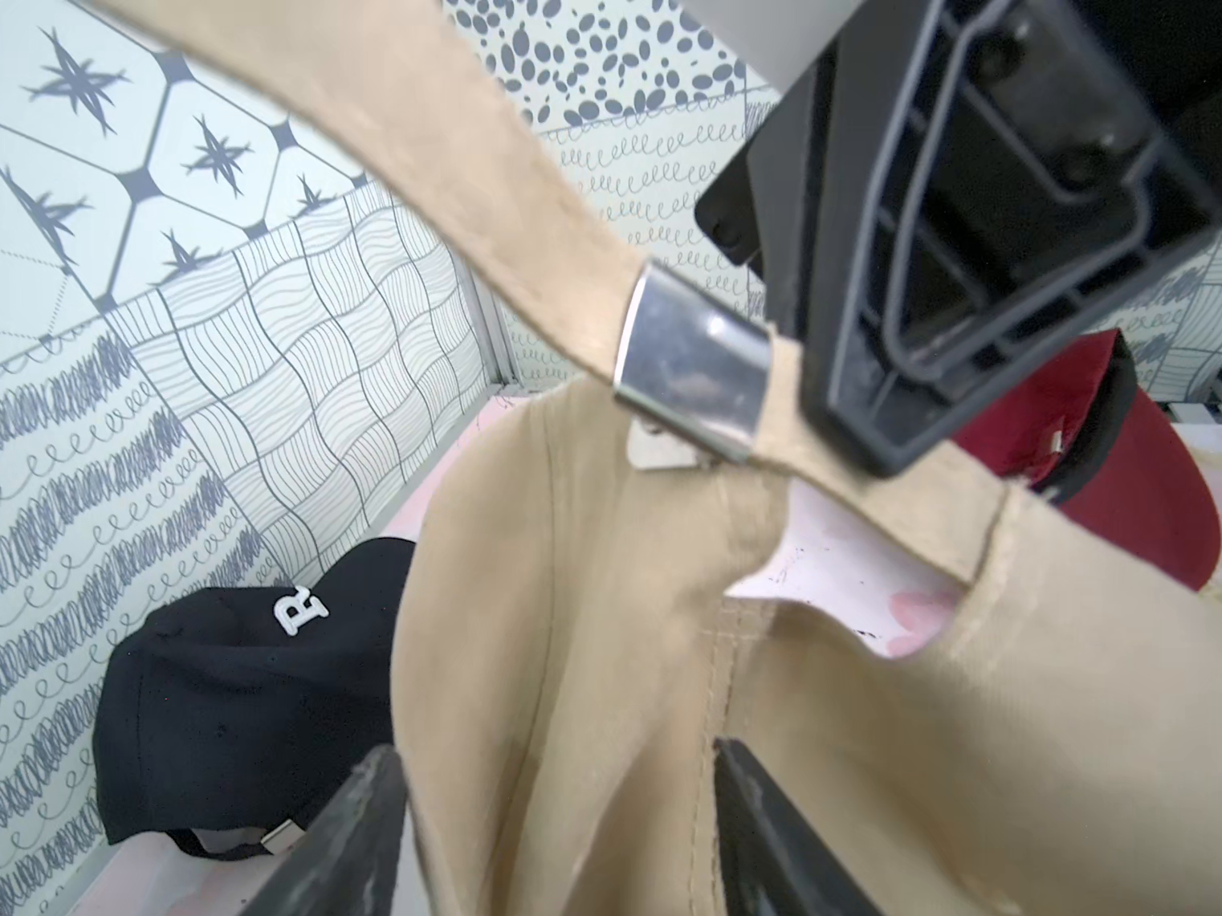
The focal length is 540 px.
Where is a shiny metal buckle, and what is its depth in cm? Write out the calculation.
Position in the image: (694, 356)
Endpoints: (659, 422), (728, 308)
Size in pixels = √((728 - 659)² + (422 - 308)²) = 133 px
Actual size ≈ 1.7 cm
Distance from the camera = focal length × actual size / size in pixels = 540 × 1.7 / 133 = 6.9 cm
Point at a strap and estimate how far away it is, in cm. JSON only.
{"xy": [372, 68], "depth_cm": 4.9}
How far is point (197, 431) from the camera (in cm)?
41.8
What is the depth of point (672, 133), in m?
0.532
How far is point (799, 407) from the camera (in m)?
0.072
